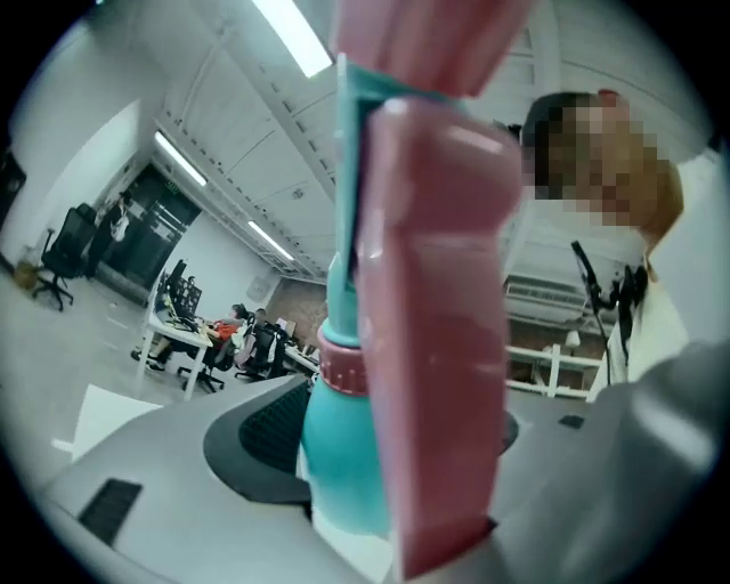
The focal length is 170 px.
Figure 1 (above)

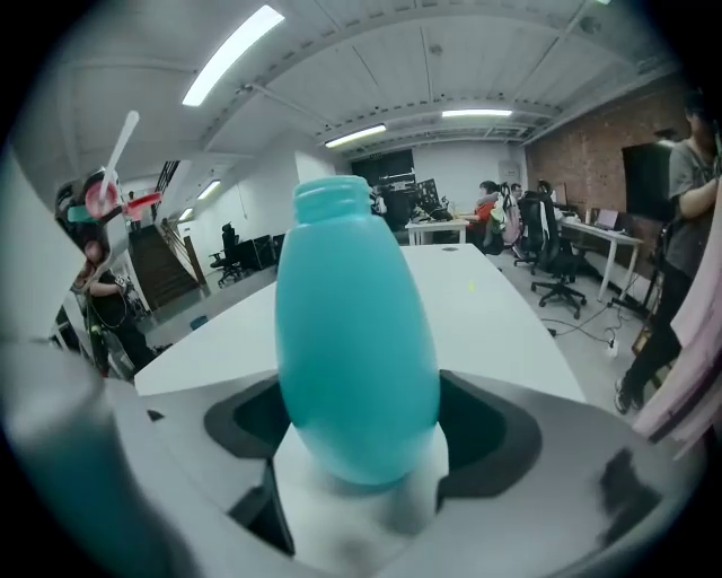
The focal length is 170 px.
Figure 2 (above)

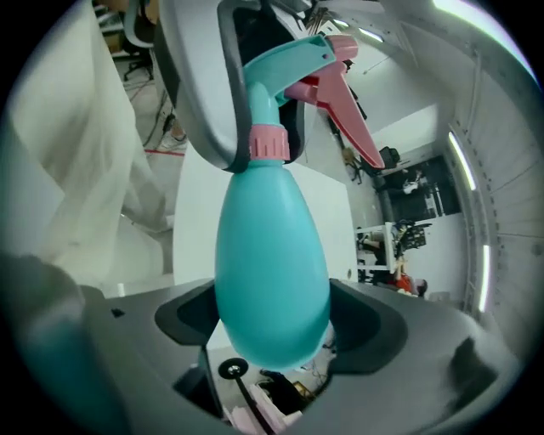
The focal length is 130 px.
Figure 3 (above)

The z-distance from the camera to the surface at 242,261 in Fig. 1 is 4.12 metres.
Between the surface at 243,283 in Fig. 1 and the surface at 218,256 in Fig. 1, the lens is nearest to the surface at 218,256 in Fig. 1.
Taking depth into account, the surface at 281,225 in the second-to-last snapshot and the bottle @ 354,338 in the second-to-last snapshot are 3.79 metres apart.
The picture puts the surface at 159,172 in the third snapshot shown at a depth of 0.87 metres.
